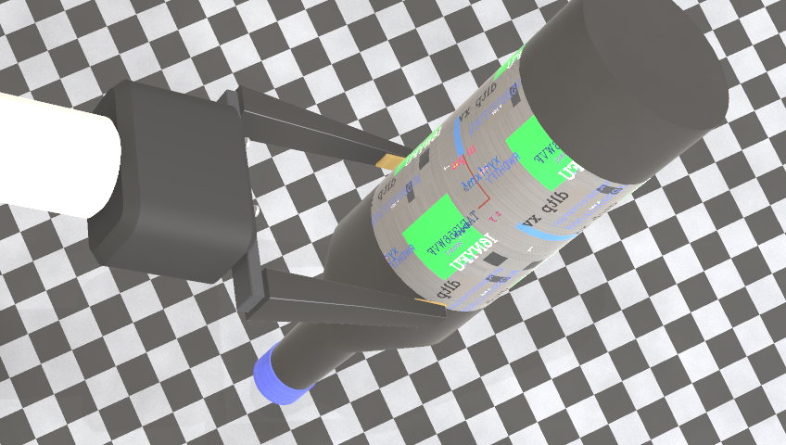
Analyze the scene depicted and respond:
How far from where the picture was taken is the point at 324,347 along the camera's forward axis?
0.713 metres

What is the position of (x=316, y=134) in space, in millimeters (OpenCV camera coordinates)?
(-35, -40, 646)

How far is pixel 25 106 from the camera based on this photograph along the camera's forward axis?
1.777ft

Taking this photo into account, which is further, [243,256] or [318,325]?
[318,325]

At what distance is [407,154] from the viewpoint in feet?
2.215

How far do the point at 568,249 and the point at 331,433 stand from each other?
16.9 cm

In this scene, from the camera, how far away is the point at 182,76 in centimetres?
81.0

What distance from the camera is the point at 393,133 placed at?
815 mm

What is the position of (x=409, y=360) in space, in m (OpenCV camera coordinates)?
(0.009, 0.076, 0.792)

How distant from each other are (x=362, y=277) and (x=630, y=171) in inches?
5.63

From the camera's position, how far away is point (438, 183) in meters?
0.608

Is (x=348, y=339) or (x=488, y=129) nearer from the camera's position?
(x=488, y=129)

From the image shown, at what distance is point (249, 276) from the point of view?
0.579 metres

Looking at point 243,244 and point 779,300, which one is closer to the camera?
point 243,244

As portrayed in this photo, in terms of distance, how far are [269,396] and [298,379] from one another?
0.080 feet

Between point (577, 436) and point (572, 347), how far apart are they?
49 mm

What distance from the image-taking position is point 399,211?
628 mm

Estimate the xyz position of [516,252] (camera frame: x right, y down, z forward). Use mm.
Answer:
(53, 13, 609)

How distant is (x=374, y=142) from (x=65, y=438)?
24.9cm

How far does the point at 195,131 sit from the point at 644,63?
0.597ft

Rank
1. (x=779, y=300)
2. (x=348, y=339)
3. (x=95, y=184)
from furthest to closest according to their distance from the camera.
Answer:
(x=779, y=300), (x=348, y=339), (x=95, y=184)

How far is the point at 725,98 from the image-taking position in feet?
1.888

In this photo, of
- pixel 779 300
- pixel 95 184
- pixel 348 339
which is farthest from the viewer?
pixel 779 300
